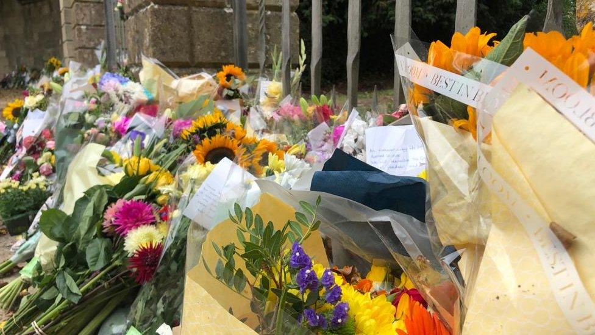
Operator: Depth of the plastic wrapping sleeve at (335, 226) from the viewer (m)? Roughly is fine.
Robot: Roughly 1.01 m.
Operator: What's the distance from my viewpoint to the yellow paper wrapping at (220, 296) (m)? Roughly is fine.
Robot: Maybe 0.80 m.
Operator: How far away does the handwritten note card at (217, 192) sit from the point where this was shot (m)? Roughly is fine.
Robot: I'd estimate 1.07 m.
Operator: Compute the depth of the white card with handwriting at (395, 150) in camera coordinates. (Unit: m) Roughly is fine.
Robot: Looks like 1.33 m.
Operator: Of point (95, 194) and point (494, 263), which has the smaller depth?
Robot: Point (494, 263) sits closer.
